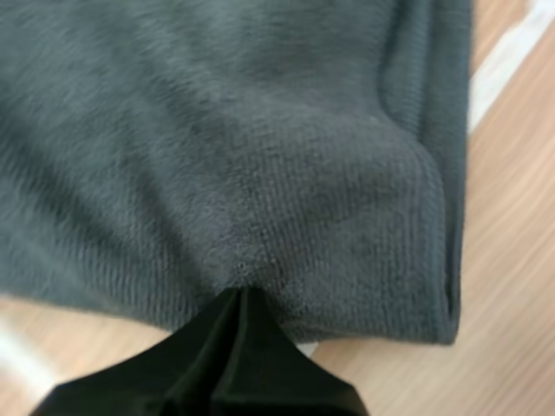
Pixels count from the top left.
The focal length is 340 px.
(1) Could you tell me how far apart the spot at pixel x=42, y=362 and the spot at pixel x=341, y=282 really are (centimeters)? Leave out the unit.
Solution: 12.6
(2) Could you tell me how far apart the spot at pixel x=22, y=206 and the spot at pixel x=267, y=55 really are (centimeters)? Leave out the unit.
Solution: 10.3
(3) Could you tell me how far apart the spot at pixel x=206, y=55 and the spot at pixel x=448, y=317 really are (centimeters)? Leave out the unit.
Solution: 12.4
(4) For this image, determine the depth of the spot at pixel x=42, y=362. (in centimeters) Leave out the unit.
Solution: 13.6
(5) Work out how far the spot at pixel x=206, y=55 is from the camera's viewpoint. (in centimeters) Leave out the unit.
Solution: 11.9
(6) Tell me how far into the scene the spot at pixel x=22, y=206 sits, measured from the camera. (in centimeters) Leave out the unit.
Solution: 12.0
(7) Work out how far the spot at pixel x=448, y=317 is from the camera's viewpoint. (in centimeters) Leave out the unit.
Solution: 11.2
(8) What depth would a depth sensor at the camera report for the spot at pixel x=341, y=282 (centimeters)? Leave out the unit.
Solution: 11.3
